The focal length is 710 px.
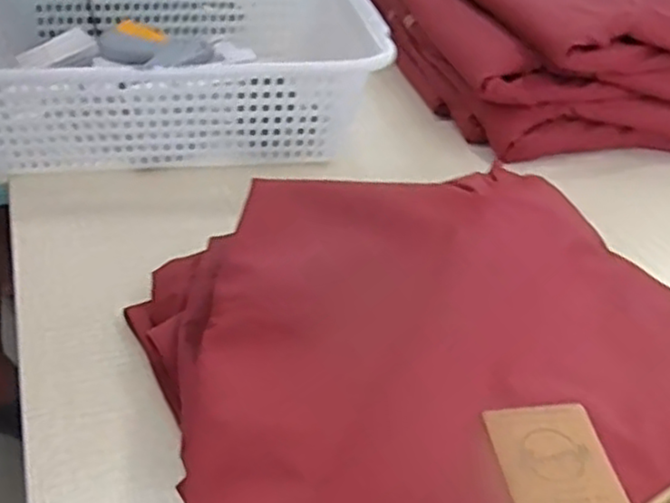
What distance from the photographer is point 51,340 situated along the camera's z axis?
1.683 feet

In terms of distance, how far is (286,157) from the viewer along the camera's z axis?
27.84 inches

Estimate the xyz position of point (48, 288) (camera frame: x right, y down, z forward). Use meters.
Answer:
(-0.230, 0.030, 0.557)

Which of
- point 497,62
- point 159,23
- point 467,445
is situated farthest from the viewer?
point 159,23

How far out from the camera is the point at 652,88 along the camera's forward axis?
0.76m

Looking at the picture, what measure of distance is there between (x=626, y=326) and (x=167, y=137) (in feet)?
1.37

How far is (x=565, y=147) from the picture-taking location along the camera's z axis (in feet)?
2.54

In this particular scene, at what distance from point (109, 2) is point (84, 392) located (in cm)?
53.4

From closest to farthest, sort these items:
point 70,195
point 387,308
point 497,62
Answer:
point 387,308, point 70,195, point 497,62

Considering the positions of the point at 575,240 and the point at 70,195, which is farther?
the point at 70,195

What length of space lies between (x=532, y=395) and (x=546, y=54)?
0.43 metres

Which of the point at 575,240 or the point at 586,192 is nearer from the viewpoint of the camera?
the point at 575,240

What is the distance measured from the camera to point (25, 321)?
525mm

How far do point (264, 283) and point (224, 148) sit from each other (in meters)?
0.27

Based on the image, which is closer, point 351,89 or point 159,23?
point 351,89

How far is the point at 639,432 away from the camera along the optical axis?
41.0 centimetres

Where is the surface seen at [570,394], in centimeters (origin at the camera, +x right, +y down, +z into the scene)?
(13.4, 8.2, 42.0)

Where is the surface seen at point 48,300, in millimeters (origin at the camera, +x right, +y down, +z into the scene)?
(-226, 39, 548)

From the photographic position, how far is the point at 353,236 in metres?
0.47

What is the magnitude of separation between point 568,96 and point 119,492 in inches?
22.87

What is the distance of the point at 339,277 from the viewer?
1.461 feet

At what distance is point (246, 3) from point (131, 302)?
19.03 inches

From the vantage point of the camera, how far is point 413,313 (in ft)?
1.40
